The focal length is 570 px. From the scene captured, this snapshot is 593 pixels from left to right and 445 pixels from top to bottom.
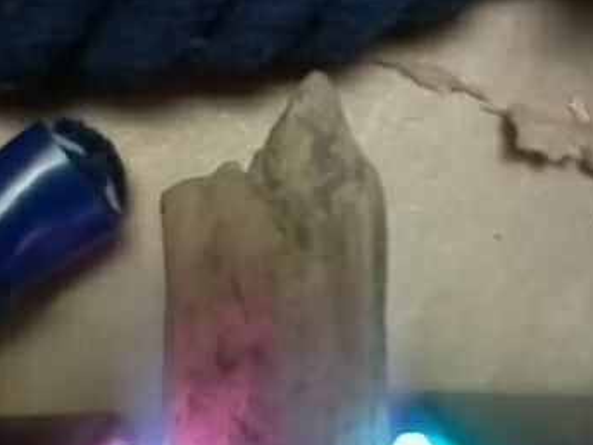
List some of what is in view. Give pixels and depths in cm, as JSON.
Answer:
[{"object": "wood chip", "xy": [276, 347], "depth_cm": 5.2}, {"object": "brown paper floor", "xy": [530, 278], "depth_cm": 6.5}]

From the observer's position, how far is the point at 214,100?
0.062 metres

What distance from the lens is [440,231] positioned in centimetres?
6.4

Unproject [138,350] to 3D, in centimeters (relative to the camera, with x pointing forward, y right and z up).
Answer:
(5.9, -1.7, -1.4)

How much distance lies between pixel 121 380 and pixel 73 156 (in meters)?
0.024

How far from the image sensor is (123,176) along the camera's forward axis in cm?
5.9

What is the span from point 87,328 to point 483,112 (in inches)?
1.95

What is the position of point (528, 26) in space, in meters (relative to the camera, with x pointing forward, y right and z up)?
(0.067, 0.026, 0.022)

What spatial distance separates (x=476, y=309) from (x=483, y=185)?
1.4 centimetres

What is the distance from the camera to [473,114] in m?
0.065

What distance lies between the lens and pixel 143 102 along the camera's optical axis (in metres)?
0.060

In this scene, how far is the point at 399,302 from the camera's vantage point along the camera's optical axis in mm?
63

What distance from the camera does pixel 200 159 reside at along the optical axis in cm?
6.1

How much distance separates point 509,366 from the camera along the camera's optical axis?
6.4 cm
